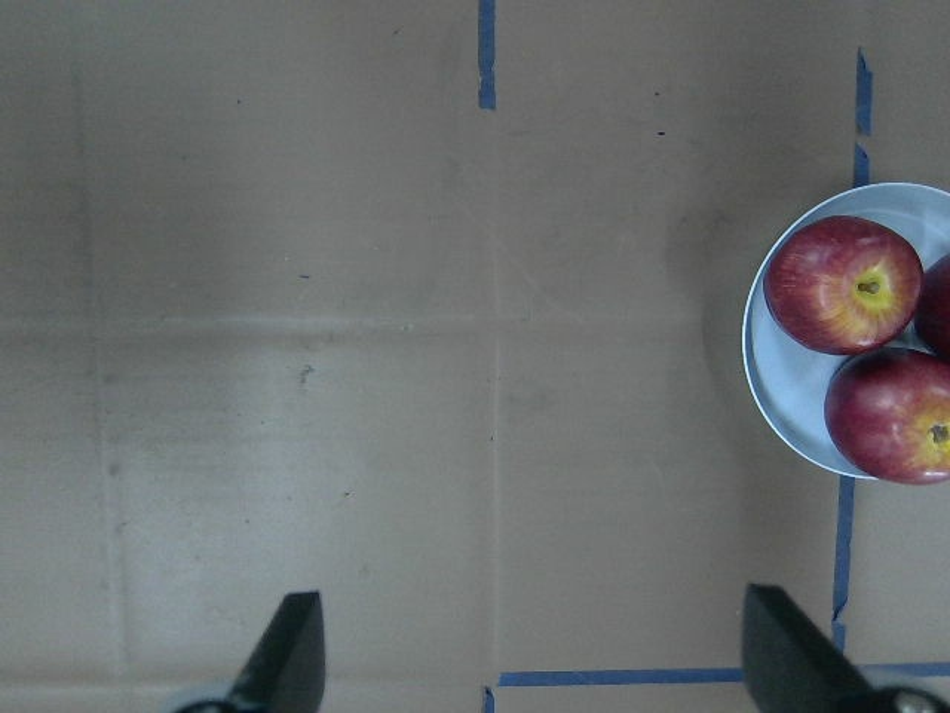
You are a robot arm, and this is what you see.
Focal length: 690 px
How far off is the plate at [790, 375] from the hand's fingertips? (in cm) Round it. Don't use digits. Thirty-three centimetres.
